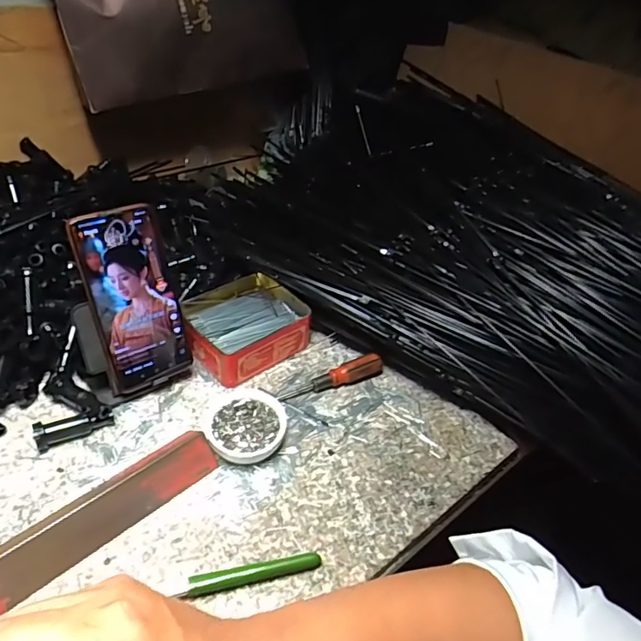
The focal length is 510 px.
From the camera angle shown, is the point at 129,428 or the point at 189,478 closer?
the point at 189,478

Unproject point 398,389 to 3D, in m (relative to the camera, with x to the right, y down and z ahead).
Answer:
(0.085, 0.076, 0.562)

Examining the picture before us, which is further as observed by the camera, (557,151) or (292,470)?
(557,151)

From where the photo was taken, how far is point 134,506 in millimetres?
412

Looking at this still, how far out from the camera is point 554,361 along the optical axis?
47.4 cm

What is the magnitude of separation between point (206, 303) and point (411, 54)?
0.567 m

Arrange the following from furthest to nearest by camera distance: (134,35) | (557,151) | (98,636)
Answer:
(557,151) > (134,35) > (98,636)

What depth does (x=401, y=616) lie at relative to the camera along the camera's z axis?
0.254 meters

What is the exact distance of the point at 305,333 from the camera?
0.577 metres

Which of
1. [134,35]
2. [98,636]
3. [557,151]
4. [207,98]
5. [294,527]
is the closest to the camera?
[98,636]

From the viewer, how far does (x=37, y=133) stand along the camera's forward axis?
62.4 centimetres

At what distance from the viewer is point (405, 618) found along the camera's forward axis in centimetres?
25.4

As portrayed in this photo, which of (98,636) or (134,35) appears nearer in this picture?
(98,636)

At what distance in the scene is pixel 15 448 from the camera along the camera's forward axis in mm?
456

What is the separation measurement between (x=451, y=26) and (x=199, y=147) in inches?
16.55

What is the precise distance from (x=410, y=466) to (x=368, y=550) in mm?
96

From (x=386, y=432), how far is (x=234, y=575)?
0.660ft

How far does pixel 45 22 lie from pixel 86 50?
89 millimetres

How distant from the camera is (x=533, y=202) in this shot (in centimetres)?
54.5

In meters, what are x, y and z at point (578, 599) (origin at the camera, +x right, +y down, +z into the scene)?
(0.151, 0.163, 0.299)

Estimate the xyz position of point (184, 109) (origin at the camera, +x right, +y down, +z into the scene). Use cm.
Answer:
(-19.6, -30.5, 74.0)

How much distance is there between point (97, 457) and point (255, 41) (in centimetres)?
50.1

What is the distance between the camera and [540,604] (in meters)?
0.283
